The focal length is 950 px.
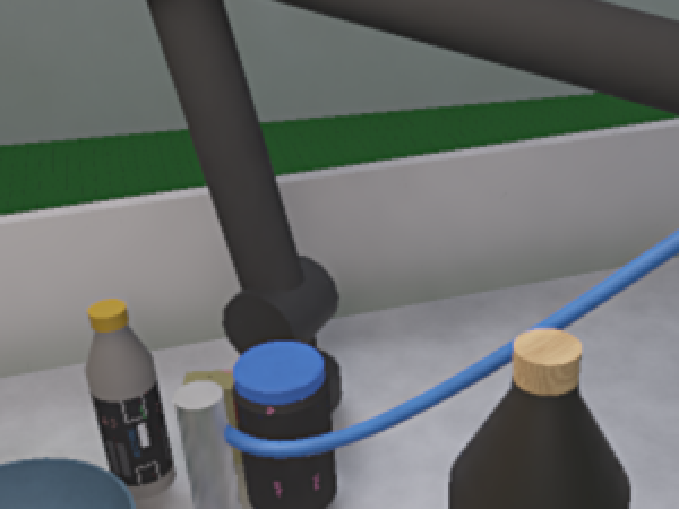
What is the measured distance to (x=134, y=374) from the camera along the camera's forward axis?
75.8 centimetres

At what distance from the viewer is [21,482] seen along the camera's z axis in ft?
2.535

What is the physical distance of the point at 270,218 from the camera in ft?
2.700

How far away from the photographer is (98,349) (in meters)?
0.754

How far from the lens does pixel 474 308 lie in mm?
1059
